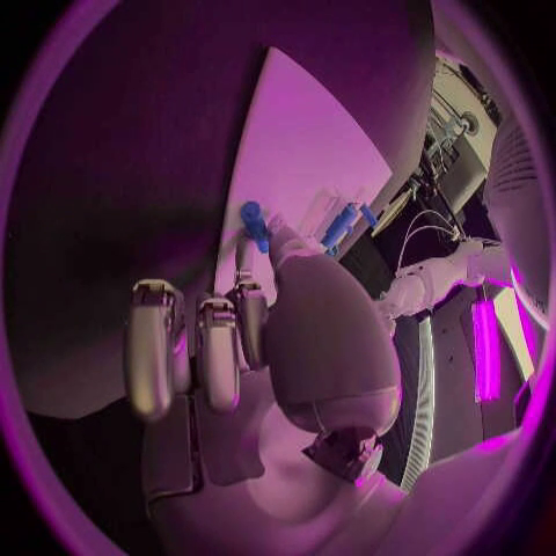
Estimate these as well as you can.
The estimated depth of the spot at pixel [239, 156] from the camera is 7.7 cm.
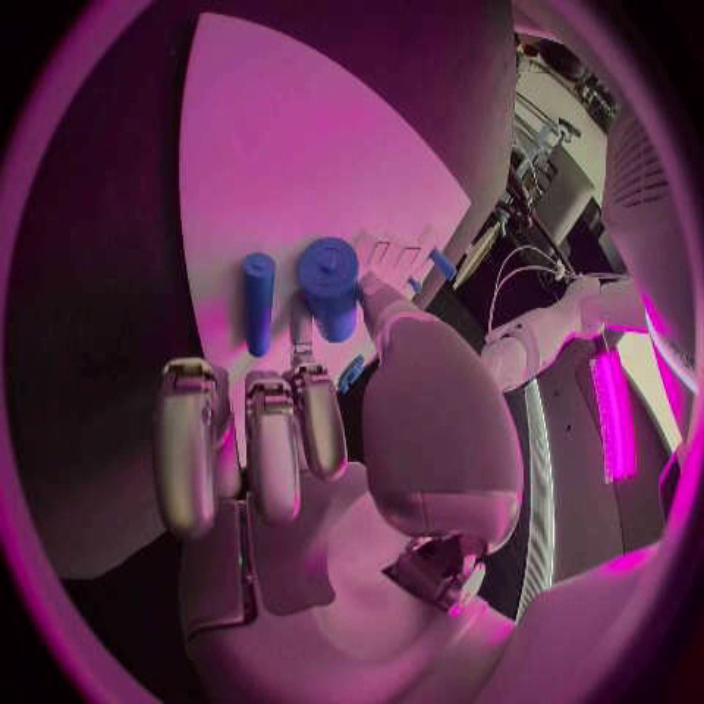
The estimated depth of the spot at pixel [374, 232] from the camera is 13.9 cm.
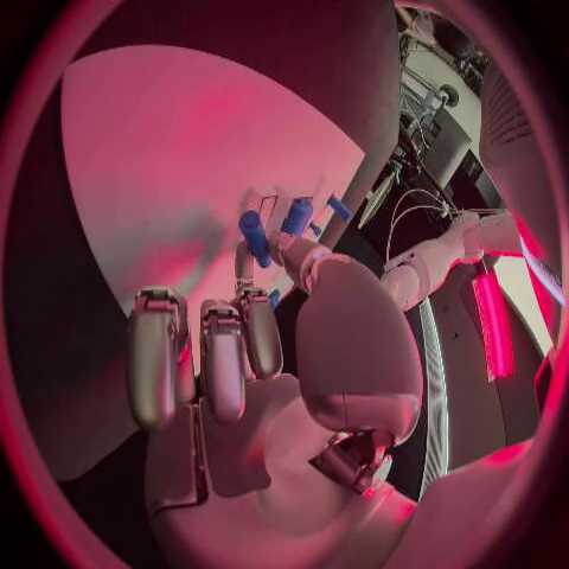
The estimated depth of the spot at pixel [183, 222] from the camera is 8.7 cm.
